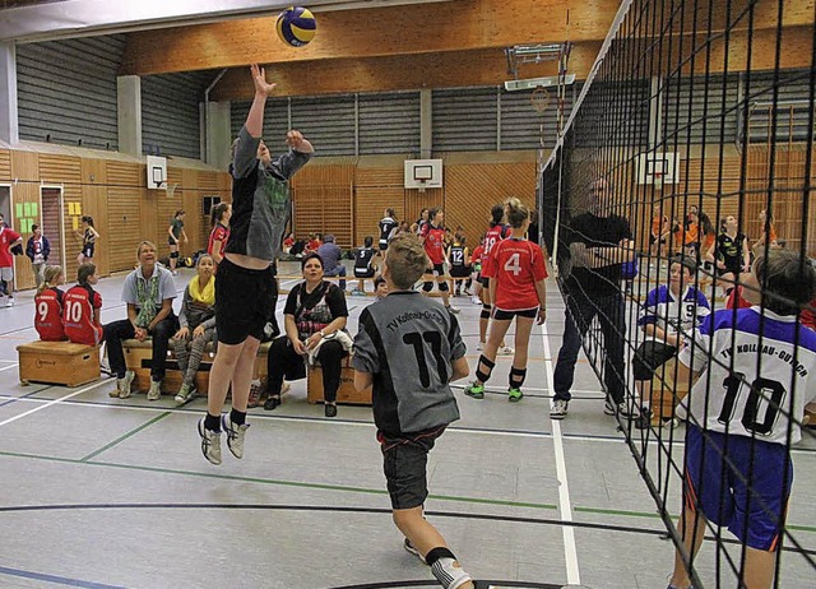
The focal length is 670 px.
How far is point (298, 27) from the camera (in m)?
4.398
